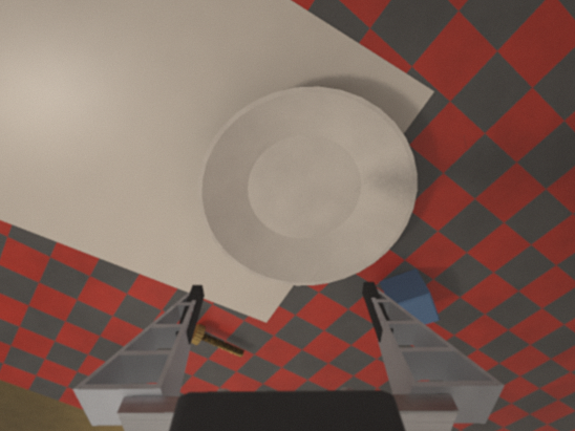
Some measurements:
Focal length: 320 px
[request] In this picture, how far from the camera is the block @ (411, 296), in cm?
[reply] 26.4 cm.
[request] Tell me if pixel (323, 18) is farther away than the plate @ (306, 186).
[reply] No.
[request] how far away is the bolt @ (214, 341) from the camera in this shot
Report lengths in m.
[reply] 0.313 m.
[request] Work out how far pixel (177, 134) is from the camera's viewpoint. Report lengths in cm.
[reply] 22.6 cm.
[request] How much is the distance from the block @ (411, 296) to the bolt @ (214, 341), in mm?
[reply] 189 mm.
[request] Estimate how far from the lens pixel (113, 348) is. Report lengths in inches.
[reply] 13.1 in.
